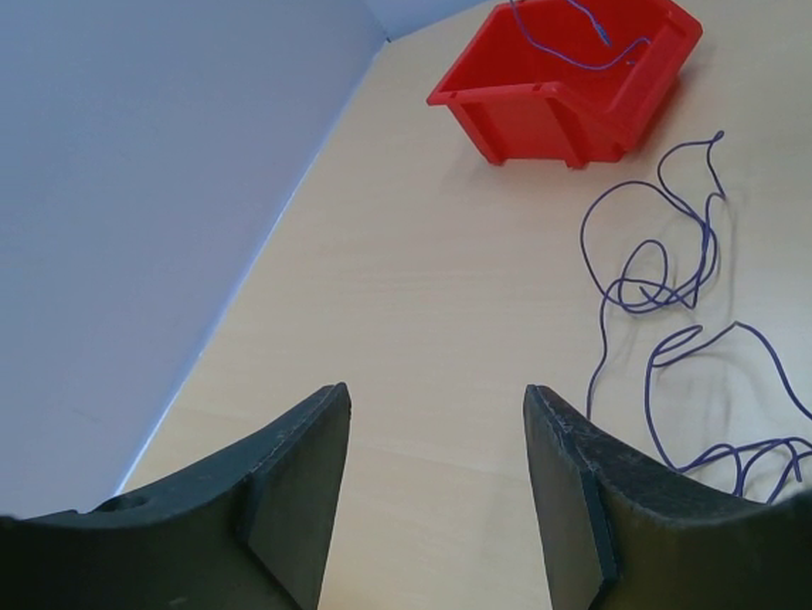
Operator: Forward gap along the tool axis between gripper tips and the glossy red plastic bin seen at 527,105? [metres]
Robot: 0.308 metres
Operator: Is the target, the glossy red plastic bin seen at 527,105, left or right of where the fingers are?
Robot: right
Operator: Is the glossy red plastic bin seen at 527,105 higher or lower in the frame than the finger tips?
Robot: higher
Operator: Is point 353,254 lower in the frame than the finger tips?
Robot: no
